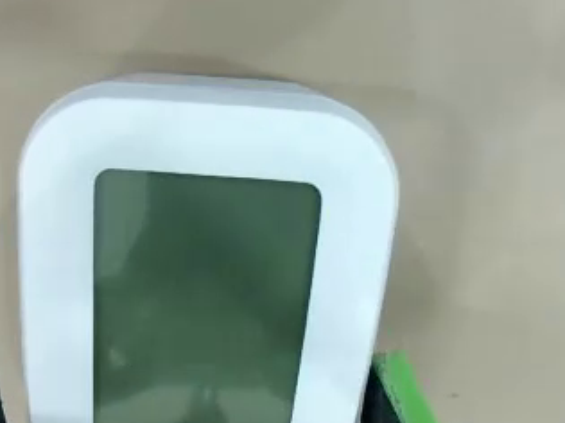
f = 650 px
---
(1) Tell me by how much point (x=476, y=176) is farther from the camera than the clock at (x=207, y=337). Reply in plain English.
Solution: by 0.046 m
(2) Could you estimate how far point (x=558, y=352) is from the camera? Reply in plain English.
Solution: Point (x=558, y=352) sits about 0.186 m away.
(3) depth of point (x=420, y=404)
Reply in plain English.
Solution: It's about 0.125 m away.
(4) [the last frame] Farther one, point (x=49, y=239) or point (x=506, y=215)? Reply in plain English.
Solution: I think point (x=506, y=215).
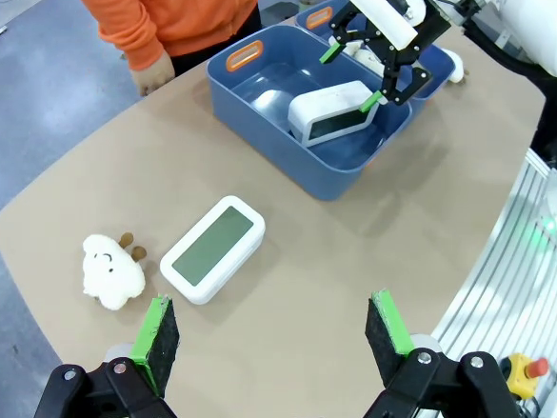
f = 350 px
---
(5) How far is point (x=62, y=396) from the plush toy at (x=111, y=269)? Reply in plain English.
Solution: Roughly 0.342 m.
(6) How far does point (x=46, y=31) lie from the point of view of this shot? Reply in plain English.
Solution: Point (x=46, y=31) sits about 1.941 m away.
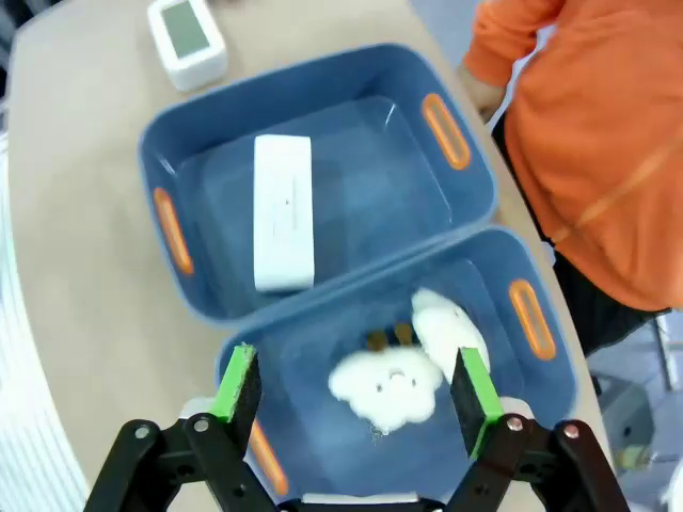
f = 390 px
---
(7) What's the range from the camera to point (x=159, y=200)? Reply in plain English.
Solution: About 0.300 m from the camera.
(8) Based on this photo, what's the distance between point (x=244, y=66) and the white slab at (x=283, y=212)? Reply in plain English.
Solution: My estimate is 0.238 m.
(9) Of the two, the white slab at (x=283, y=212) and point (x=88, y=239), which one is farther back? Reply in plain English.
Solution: Point (x=88, y=239) is more distant.
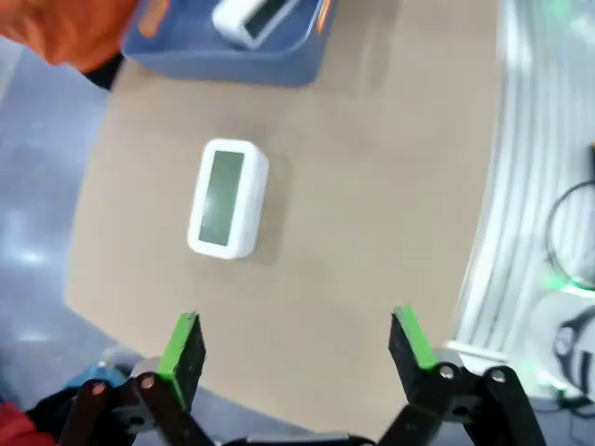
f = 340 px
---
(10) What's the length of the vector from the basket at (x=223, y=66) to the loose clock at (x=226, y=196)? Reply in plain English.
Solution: Just about 0.166 m.
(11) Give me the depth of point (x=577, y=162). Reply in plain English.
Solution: Point (x=577, y=162) sits about 0.444 m away.
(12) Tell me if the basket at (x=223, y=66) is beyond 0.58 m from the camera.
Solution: No.
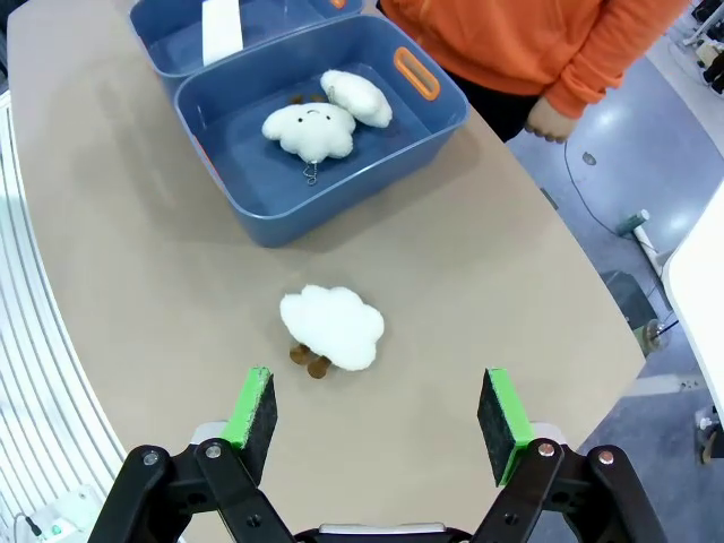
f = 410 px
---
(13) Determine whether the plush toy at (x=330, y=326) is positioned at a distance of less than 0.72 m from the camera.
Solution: Yes.
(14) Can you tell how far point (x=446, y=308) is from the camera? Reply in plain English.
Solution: Looks like 0.450 m.
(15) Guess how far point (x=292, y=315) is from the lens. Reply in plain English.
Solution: 0.382 m from the camera.
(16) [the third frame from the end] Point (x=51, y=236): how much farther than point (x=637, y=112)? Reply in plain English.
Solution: Point (x=51, y=236) is farther by 0.093 m.
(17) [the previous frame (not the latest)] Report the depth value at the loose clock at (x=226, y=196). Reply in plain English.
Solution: The depth is 0.376 m.
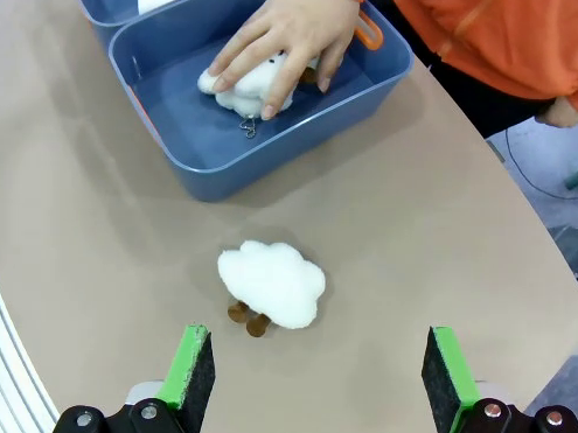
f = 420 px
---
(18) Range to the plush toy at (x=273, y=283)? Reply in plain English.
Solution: Somewhere near 0.379 m.
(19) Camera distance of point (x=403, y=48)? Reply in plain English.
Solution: That's 0.432 m.
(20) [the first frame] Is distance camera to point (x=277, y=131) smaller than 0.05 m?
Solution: No.
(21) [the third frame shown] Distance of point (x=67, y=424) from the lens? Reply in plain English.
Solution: Somewhere near 0.325 m.
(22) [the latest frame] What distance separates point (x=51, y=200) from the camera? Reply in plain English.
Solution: The camera is 0.418 m from point (x=51, y=200).
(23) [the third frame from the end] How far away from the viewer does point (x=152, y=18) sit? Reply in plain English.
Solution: 0.420 m or so.
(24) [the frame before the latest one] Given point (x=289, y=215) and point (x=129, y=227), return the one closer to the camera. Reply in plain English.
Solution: Point (x=289, y=215) is the nearer one.
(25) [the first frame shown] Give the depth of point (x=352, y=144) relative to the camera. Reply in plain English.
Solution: 0.112 m or so.
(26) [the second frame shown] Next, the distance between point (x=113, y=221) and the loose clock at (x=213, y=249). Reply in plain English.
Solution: Estimated: 0.168 m.
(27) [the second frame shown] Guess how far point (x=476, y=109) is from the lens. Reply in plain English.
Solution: I'd estimate 0.652 m.
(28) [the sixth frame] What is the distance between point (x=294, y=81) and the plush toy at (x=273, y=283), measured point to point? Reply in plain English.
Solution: Somewhere around 0.193 m.
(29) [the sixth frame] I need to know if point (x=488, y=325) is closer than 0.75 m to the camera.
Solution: Yes.
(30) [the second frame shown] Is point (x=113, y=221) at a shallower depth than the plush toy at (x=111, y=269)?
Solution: No.
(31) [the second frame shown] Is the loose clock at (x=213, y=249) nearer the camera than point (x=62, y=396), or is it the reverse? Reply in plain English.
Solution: Pretty sure it's point (x=62, y=396).
